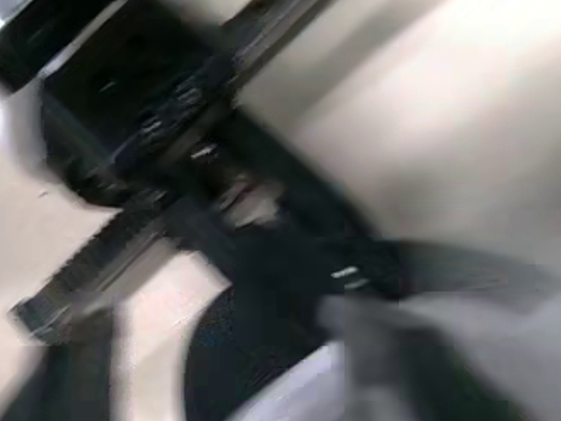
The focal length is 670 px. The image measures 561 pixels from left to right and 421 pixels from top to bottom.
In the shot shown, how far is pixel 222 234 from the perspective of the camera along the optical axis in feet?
0.470

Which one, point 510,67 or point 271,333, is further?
point 510,67

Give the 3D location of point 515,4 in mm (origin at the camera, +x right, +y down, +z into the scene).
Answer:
(68, -60, 213)

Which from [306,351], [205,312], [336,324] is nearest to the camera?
[336,324]

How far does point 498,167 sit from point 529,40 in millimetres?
43

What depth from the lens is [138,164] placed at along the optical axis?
0.134 m

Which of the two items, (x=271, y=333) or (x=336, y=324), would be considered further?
(x=271, y=333)

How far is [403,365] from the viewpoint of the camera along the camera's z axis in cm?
8.5

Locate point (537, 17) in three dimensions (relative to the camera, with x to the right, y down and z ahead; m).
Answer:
(0.073, -0.055, 0.209)

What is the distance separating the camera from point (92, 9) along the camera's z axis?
131 millimetres

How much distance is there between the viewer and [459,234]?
181 millimetres

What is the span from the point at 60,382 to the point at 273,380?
0.080 metres

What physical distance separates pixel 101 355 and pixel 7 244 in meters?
0.163

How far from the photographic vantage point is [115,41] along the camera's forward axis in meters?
0.136

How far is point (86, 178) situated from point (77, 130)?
2.0 centimetres

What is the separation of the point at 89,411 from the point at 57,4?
73 millimetres

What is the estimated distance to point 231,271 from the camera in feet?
0.469

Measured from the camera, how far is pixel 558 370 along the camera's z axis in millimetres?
132

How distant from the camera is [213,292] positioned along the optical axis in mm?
190

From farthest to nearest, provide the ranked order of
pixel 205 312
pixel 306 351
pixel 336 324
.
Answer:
1. pixel 205 312
2. pixel 306 351
3. pixel 336 324

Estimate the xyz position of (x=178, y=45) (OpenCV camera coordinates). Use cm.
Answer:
(-2.1, -3.4, 13.8)

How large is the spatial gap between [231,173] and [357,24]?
3.84 inches

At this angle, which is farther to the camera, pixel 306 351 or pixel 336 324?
pixel 306 351
